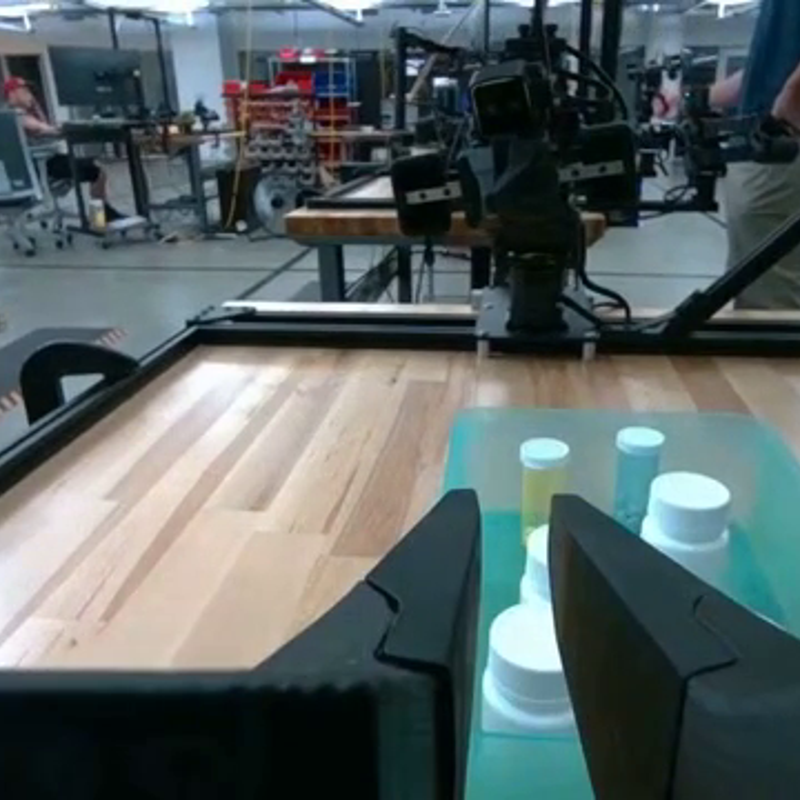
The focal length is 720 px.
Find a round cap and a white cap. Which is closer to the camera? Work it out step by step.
Round cap: pixel (525, 663), depth: about 23.6 cm
White cap: pixel (687, 510), depth: about 33.0 cm
Depths: 23.6 < 33.0
Closer to the camera: round cap
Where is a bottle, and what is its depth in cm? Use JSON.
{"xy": [638, 441], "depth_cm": 41.6}
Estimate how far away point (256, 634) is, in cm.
36.0
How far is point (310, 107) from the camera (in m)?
4.211
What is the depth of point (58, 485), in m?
0.497
